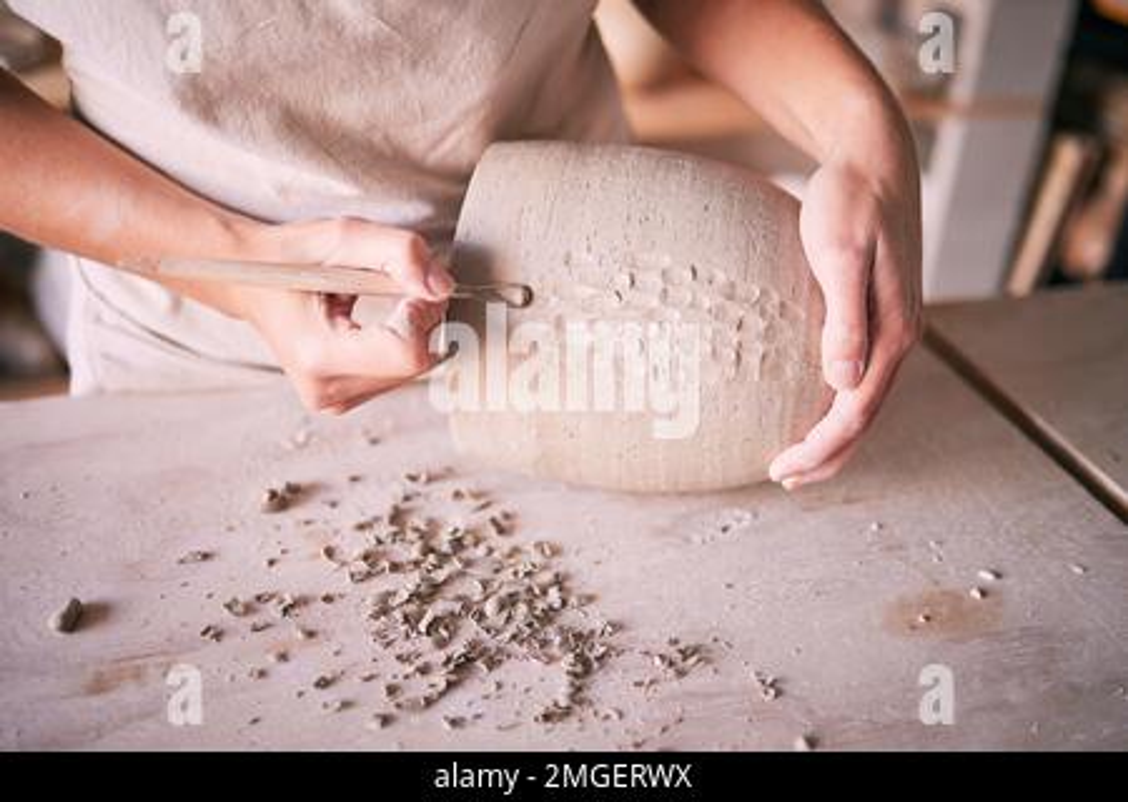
Straight-line distance, the spot at pixel [790, 672] to the unfired clay vessel at [642, 279]: 21.3 cm.
The range from the camera to the unfired clay vessel at [642, 279] is 80.6 cm.
For the spot at pixel [169, 660] versus the spot at pixel [750, 38], the deeper object is the spot at pixel [750, 38].
The distance from the spot at pixel [730, 510] to the spot at pixel [750, 38] is 28.7 cm.
